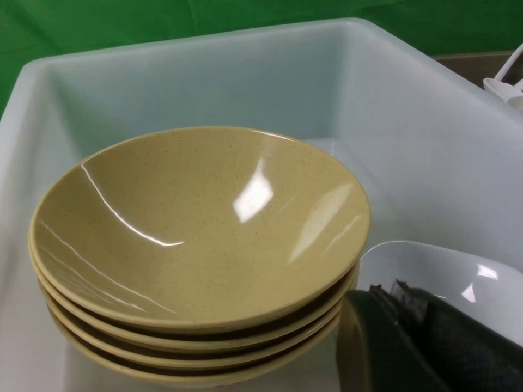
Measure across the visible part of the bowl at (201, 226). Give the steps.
Real size ≈ 21.1 cm
Edges: (30, 230), (367, 230)
Size in pixels = 367 - 30 = 337 px
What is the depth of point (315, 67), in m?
0.61
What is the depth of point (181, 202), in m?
0.42
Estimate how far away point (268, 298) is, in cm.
34.0
